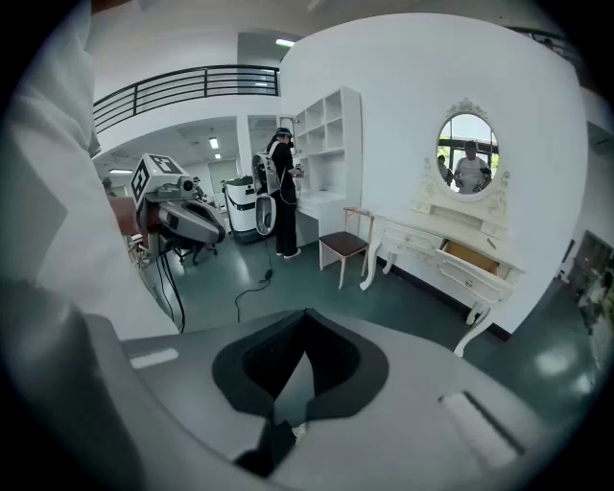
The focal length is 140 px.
The distance between the lens and pixel (310, 222) is 1.93 metres.
The camera is separated from pixel (279, 253) by 1.85 metres.
Straight-line distance, pixel (341, 300) to pixel (196, 222): 1.30 metres.
Pixel (213, 152) has a depth from the camera of 3.02 metres.
Pixel (229, 139) has a depth from the camera of 2.85 metres.
Between pixel (298, 143) and pixel (341, 300), the one more in the foreground is pixel (341, 300).
From pixel (279, 253) to pixel (229, 139) it is 3.24 metres.
Relative to the camera, pixel (196, 222) sits at a depth of 0.14 metres.
